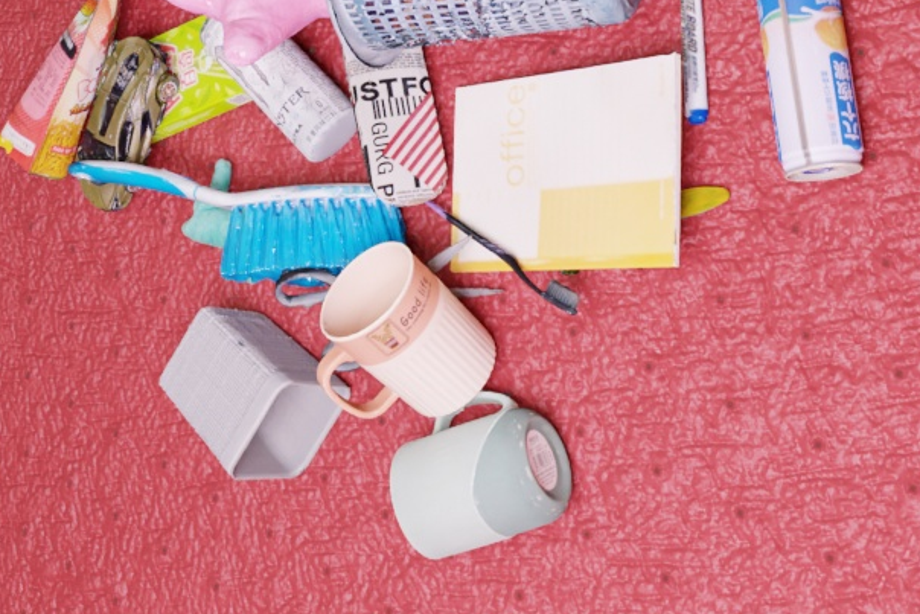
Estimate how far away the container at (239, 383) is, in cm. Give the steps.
Edges: (185, 331), (312, 458)
Actual size: about 14.1 cm
Apparent size = sqrt((312 - 185)^2 + (458 - 331)^2) = 180 px
Focal length: about 1400 px
Depth = focal length * actual size / apparent size = 1400 * 14.1 / 180 = 109.7 cm
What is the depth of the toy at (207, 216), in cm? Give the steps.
Edges: (226, 159), (201, 244)
Actual size: about 7.5 cm
Apparent size = sqrt((226 - 201)^2 + (244 - 159)^2) = 89 px
Depth = focal length * actual size / apparent size = 1400 * 7.5 / 89 = 118.0 cm
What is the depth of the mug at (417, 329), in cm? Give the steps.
Edges: (319, 362), (495, 361)
Actual size: about 12.6 cm
Apparent size = sqrt((495 - 319)^2 + (362 - 361)^2) = 176 px
Depth = focal length * actual size / apparent size = 1400 * 12.6 / 176 = 100.2 cm
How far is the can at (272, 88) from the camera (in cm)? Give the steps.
Edges: (207, 19), (337, 152)
Actual size: about 15.2 cm
Apparent size = sqrt((337 - 207)^2 + (152 - 19)^2) = 186 px
Depth = focal length * actual size / apparent size = 1400 * 15.2 / 186 = 114.4 cm
